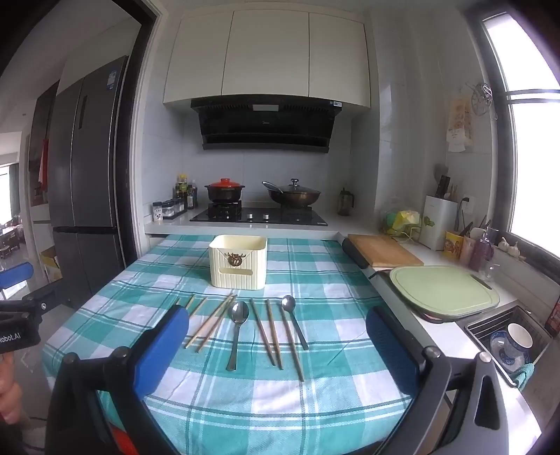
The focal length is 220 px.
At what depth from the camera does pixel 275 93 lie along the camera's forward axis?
1005mm

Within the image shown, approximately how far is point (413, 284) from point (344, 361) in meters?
0.311

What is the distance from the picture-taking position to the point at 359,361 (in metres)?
0.360

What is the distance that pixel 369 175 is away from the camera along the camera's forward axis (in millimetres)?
1156

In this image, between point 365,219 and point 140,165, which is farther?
point 365,219

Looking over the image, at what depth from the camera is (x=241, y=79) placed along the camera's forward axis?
970 mm

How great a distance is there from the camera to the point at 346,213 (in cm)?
147.2

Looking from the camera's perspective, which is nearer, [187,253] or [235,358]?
[235,358]

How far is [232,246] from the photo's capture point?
0.700 meters

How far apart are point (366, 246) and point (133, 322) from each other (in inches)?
31.65

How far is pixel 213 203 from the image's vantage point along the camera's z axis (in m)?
1.269

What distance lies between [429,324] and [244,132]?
142.0 centimetres

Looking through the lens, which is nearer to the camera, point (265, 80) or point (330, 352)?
point (330, 352)

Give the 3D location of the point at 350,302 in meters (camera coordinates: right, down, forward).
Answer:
(0.208, 0.170, 0.563)

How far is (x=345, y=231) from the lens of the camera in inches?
41.12

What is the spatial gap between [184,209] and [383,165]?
1278 millimetres

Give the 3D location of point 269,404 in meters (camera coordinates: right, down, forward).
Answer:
(-0.011, 0.257, 0.270)

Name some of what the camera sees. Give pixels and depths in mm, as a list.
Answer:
- wooden board (385, 253): 719 mm
- green board (444, 288): 476 mm
- small dark-handled spoon (293, 320): 493 mm
